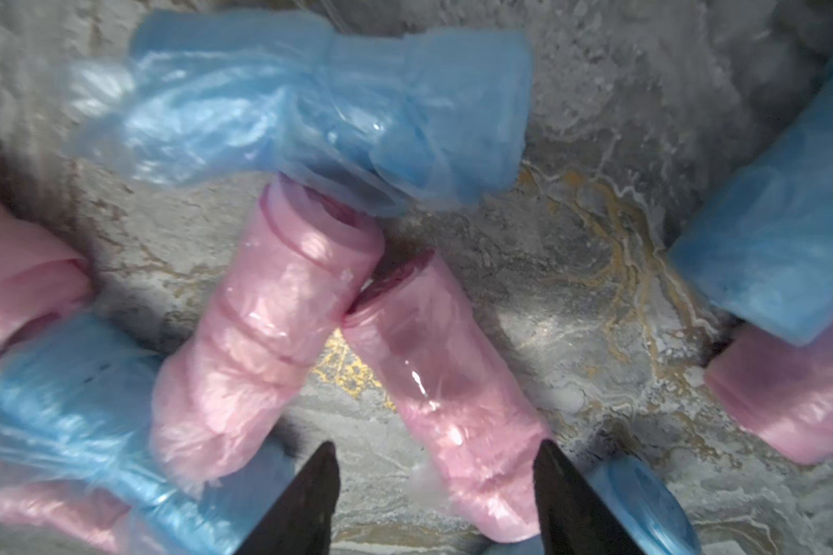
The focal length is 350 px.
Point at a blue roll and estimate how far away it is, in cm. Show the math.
Pixel: (393, 121)
Opposite edges: (128, 93), (524, 130)
Span in pixels = sqrt((524 - 128)^2 + (130 - 93)^2) = 398 px
True span ≈ 9.1 cm
Depth = focal length * true span / span in pixels = 350 * 9.1 / 398 = 8.0 cm
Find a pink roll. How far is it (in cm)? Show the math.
Pixel: (411, 331)
Opposite edges: (413, 435), (510, 372)
Span in pixels = sqrt((510 - 413)^2 + (435 - 372)^2) = 116 px
True span ≈ 3.8 cm
Depth = focal length * true span / span in pixels = 350 * 3.8 / 116 = 11.5 cm
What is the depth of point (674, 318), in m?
0.13
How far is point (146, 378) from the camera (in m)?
0.13
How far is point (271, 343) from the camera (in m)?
0.10
